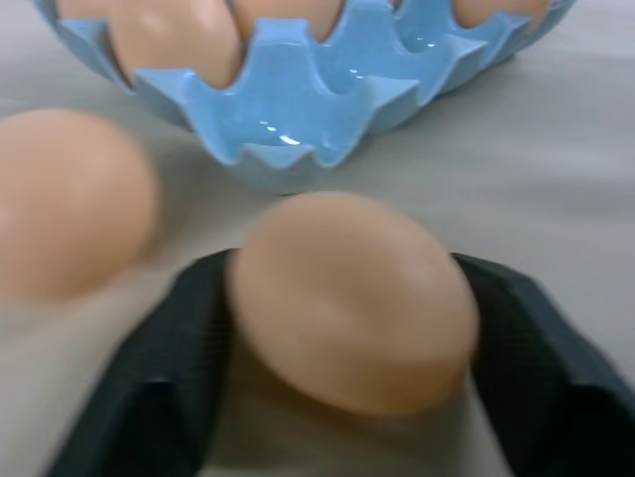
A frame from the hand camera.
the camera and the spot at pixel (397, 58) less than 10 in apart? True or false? true
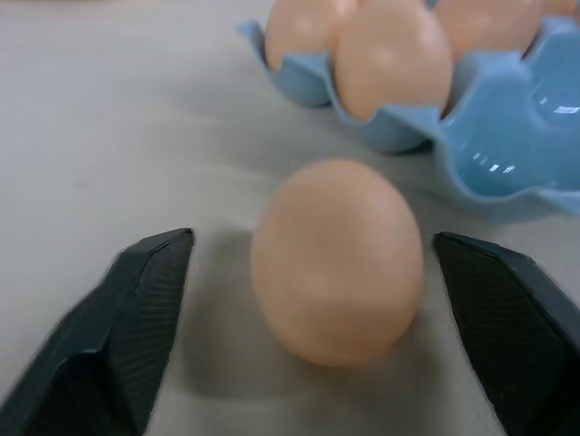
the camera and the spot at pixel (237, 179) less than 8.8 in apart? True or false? true
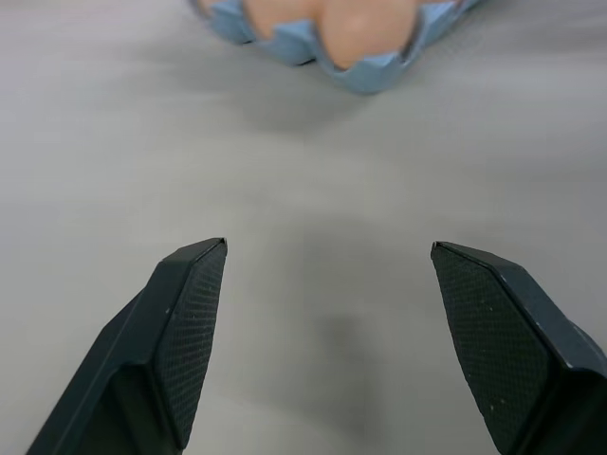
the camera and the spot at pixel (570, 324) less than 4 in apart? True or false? true
